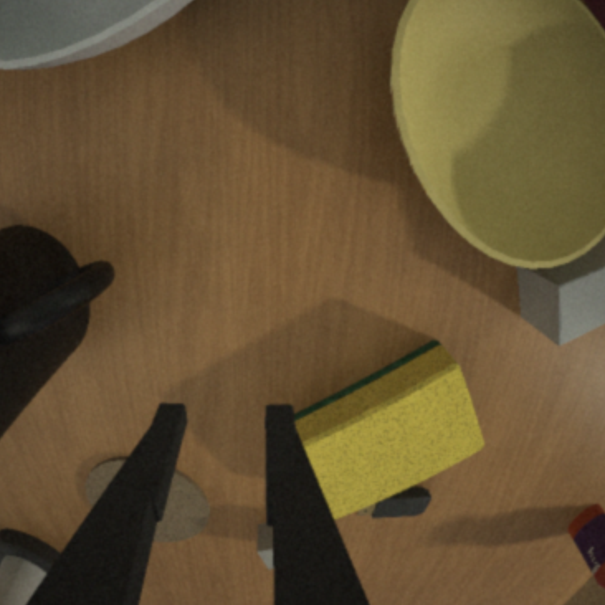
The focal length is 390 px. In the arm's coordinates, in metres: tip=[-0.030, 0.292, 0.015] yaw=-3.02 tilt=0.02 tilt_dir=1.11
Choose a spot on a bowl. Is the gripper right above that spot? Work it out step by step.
Bowl: at (513, 111)
Where the gripper would land: (241, 309)
Offset right in the image ~ 0.131 m
Offset up in the image ~ 0.105 m
Image right, in the arm's axes = (cos(yaw), sin(yaw)) = (cos(-3.02), sin(-3.02)) = (-0.993, -0.121)
Image up, in the arm's axes = (-sin(yaw), cos(yaw)) = (0.121, -0.993)
Move = offset right * image right + offset up * image up = 0.131 * (-0.993, -0.121) + 0.105 * (0.121, -0.993) = (-0.117, -0.120) m
Target = tip + move = (-0.030, 0.292) + (-0.117, -0.120) = (-0.147, 0.172) m
Distance to move = sqrt((-0.117)**2 + (-0.120)**2) = 0.168 m
Lined up (within 0.02 m)? 0.168 >= 0.02, so no
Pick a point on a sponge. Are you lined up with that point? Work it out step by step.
Sponge: at (390, 430)
Where the gripper would land: (241, 309)
Offset right in the image ~ 0.073 m
Offset up in the image ~ -0.051 m
Image right, in the arm's axes = (cos(yaw), sin(yaw)) = (cos(-3.02), sin(-3.02)) = (-0.993, -0.121)
Image up, in the arm's axes = (-sin(yaw), cos(yaw)) = (0.121, -0.993)
Move = offset right * image right + offset up * image up = 0.073 * (-0.993, -0.121) + (-0.051) * (0.121, -0.993) = (-0.079, 0.042) m
Target = tip + move = (-0.030, 0.292) + (-0.079, 0.042) = (-0.109, 0.334) m
Distance to move = sqrt((-0.079)**2 + 0.042**2) = 0.089 m
Lined up (within 0.02 m)? 0.089 >= 0.02, so no
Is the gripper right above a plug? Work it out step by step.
Plug: at (400, 504)
Where the gripper would land: (241, 309)
Offset right in the image ~ 0.102 m
Offset up in the image ~ -0.131 m
Image right, in the arm's axes = (cos(yaw), sin(yaw)) = (cos(-3.02), sin(-3.02)) = (-0.993, -0.121)
Image up, in the arm's axes = (-sin(yaw), cos(yaw)) = (0.121, -0.993)
Move = offset right * image right + offset up * image up = 0.102 * (-0.993, -0.121) + (-0.131) * (0.121, -0.993) = (-0.117, 0.118) m
Target = tip + move = (-0.030, 0.292) + (-0.117, 0.118) = (-0.147, 0.410) m
Distance to move = sqrt((-0.117)**2 + 0.118**2) = 0.166 m
Lined up (within 0.02 m)? 0.166 >= 0.02, so no
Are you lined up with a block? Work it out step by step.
Block: at (589, 286)
Where the gripper would land: (241, 309)
Offset right in the image ~ 0.166 m
Offset up in the image ~ 0.029 m
Image right, in the arm's axes = (cos(yaw), sin(yaw)) = (cos(-3.02), sin(-3.02)) = (-0.993, -0.121)
Image up, in the arm's axes = (-sin(yaw), cos(yaw)) = (0.121, -0.993)
Move = offset right * image right + offset up * image up = 0.166 * (-0.993, -0.121) + 0.029 * (0.121, -0.993) = (-0.161, -0.049) m
Target = tip + move = (-0.030, 0.292) + (-0.161, -0.049) = (-0.191, 0.243) m
Distance to move = sqrt((-0.161)**2 + (-0.049)**2) = 0.168 m
Lined up (within 0.02 m)? 0.168 >= 0.02, so no
